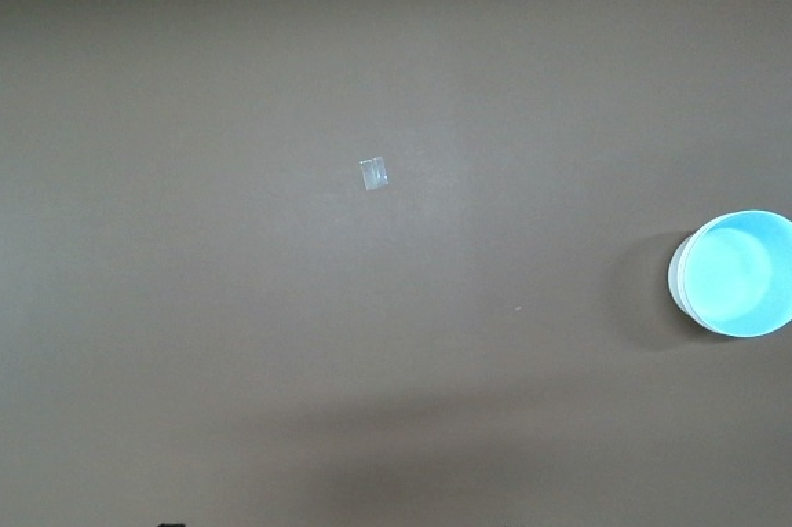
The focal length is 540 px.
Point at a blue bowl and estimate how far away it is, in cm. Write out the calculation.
Pixel: (741, 274)
Endpoints: (701, 229), (791, 319)
Apparent size = sqrt((791 - 701)^2 + (319 - 229)^2) = 127 px
Real size: about 11.8 cm
Distance from the camera = focal length * real size / apparent size = 540 * 11.8 / 127 = 50.2 cm
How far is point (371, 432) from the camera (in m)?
0.568
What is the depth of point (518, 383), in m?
0.556
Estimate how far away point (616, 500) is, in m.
0.561
